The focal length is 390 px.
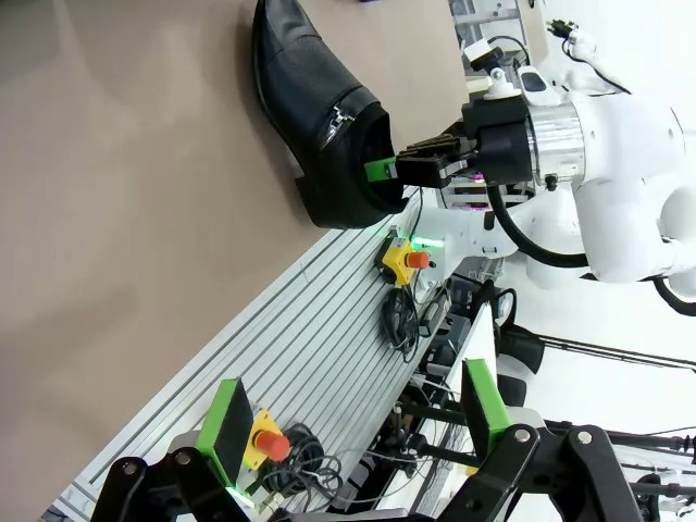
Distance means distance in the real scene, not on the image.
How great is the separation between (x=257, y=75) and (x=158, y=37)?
11.1 cm

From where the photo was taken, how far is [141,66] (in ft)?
0.878

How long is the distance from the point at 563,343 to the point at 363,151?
2.974 metres

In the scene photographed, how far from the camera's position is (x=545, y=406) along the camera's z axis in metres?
2.560

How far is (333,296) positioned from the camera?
29.39 inches

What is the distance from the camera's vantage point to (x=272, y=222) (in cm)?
41.4

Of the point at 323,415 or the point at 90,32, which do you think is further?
the point at 323,415

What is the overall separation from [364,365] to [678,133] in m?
0.741

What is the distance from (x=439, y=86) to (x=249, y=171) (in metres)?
0.554

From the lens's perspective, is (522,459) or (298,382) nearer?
(522,459)

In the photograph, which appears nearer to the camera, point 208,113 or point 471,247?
point 208,113

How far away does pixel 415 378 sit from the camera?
1071 mm

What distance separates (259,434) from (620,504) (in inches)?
20.73

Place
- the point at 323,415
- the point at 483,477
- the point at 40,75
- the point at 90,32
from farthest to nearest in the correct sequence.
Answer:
the point at 323,415
the point at 90,32
the point at 40,75
the point at 483,477

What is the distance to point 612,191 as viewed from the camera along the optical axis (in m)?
0.341

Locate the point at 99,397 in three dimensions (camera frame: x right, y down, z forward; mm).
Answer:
(-201, 105, 262)

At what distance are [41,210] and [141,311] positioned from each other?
0.119 metres

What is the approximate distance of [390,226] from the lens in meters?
0.899

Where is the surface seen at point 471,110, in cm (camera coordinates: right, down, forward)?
(12.1, -15.6, 35.9)

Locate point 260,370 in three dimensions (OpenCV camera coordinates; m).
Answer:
(-0.141, 0.163, 0.601)

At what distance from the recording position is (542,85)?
34.9 cm

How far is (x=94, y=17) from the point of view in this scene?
0.721 feet

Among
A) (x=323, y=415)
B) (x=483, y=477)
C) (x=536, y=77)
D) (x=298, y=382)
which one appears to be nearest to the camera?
(x=483, y=477)
